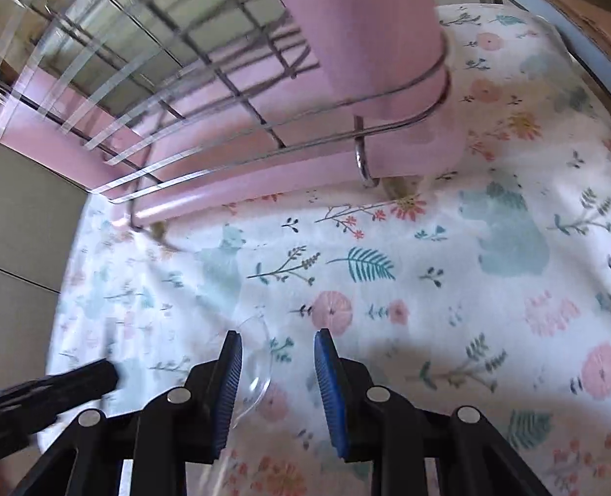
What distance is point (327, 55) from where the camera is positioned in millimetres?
98

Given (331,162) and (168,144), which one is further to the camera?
(168,144)

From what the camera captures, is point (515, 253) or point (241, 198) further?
point (241, 198)

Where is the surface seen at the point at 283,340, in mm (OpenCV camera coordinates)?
(-10, 46, 147)

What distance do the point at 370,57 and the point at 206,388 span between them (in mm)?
126

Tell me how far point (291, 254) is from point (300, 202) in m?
0.032

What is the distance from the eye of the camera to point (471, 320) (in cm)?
11.4

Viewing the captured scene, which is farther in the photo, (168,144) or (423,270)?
(168,144)

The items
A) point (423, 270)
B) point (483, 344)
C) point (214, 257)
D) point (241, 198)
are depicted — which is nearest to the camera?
point (483, 344)

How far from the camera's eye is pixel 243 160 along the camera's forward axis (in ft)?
0.515

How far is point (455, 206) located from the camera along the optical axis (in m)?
0.138

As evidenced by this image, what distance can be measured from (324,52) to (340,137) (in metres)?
0.044

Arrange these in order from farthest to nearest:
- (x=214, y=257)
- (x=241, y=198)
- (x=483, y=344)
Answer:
(x=214, y=257) > (x=241, y=198) > (x=483, y=344)

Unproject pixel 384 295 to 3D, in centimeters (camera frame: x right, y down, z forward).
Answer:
(3.7, 2.2, 13.6)

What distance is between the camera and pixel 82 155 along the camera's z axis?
0.529 feet

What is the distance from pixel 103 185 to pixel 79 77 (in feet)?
3.467

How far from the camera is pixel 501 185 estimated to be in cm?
13.1

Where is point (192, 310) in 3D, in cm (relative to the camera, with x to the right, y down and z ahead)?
(-7.0, 3.9, 17.8)

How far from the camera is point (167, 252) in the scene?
21.0 cm

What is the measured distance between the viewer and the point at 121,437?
0.195ft

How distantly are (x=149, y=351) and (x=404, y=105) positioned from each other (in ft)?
0.696

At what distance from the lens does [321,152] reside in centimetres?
14.0

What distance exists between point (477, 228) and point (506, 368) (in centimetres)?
6.5
